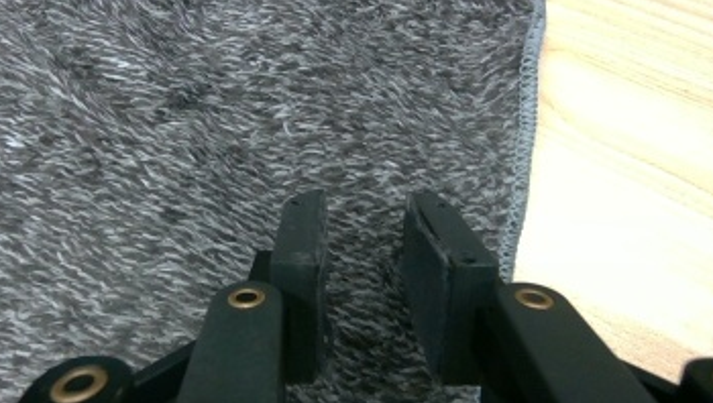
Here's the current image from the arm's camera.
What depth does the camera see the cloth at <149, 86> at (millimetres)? Maybe 113 millimetres.
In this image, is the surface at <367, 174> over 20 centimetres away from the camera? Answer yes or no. No
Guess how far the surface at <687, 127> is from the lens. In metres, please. Its depth is about 0.144 metres.
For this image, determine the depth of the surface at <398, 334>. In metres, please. Around 0.092 metres.
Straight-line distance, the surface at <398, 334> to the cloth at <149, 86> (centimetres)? It's about 8.8 centimetres.
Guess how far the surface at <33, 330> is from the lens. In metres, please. 0.089 metres, roughly.
